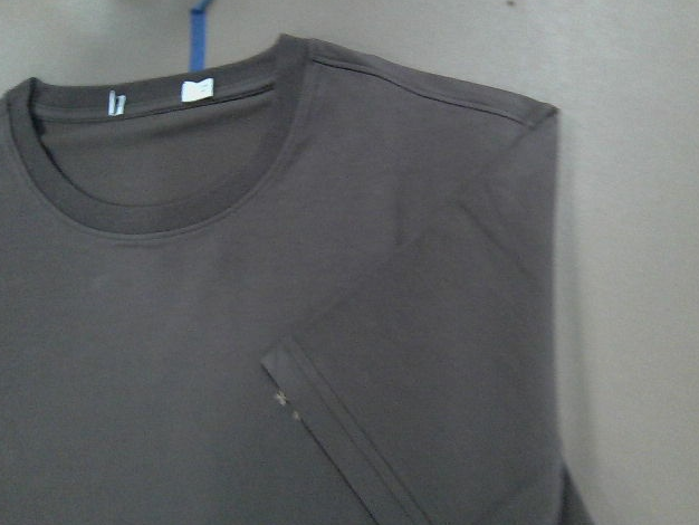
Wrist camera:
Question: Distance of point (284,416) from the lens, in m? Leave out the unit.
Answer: 0.280

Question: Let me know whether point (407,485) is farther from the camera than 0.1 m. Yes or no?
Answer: yes

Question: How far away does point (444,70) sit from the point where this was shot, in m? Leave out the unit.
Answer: 0.292

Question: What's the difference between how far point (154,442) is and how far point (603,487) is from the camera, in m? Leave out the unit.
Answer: 0.040

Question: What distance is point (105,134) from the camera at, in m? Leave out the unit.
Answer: 0.322

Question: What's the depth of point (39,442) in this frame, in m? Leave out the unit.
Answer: 0.302

